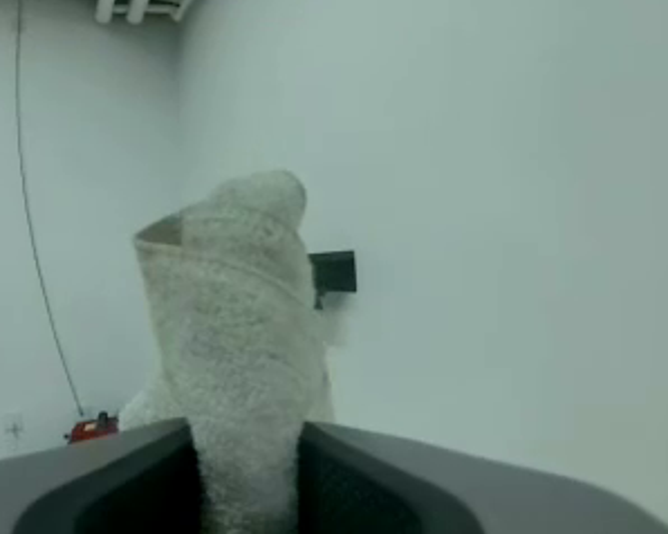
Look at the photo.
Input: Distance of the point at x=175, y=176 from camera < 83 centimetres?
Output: no
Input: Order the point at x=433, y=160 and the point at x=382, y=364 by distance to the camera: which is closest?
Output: the point at x=433, y=160
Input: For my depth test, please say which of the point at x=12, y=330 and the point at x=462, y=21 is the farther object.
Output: the point at x=12, y=330
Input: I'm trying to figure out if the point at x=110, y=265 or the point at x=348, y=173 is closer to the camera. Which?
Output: the point at x=348, y=173
